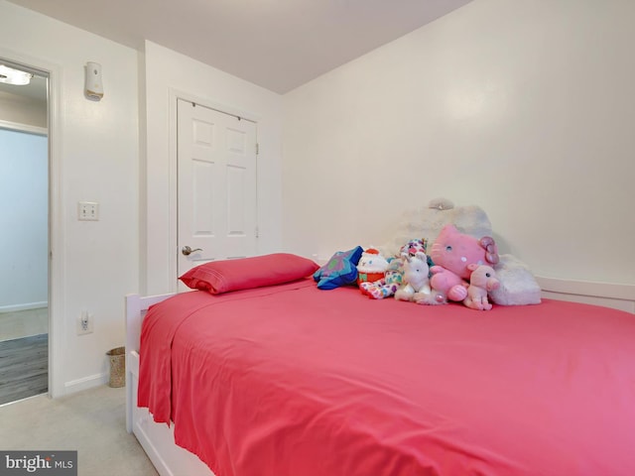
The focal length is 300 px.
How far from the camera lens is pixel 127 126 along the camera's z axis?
6.97 ft

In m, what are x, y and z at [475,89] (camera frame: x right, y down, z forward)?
(0.89, -0.83, 1.69)

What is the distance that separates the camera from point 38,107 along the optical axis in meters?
3.29

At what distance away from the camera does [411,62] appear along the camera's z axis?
1967mm

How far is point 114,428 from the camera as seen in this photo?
153cm

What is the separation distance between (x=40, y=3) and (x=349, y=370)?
2.55 m

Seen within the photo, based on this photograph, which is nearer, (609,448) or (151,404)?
(609,448)

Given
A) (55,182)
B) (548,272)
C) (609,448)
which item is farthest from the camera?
(55,182)

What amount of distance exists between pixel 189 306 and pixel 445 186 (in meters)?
1.53

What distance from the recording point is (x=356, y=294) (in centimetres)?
153

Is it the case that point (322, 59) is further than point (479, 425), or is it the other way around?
point (322, 59)

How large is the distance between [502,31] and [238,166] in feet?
6.49

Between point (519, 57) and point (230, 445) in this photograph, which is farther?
point (519, 57)

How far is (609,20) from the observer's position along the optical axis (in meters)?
1.32

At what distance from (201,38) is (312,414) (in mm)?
2343

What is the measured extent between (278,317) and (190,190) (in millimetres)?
1596

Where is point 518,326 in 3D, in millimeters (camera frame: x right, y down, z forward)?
(644, 284, 966)

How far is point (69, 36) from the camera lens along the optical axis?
1904 millimetres

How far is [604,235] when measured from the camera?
1321 mm

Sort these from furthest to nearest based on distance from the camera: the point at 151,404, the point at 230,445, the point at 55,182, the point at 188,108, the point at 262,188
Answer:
1. the point at 262,188
2. the point at 188,108
3. the point at 55,182
4. the point at 151,404
5. the point at 230,445

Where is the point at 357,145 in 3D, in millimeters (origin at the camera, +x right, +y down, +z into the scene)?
(300, -693, 2252)

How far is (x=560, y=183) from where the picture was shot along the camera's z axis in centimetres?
143

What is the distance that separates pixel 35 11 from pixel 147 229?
4.62ft
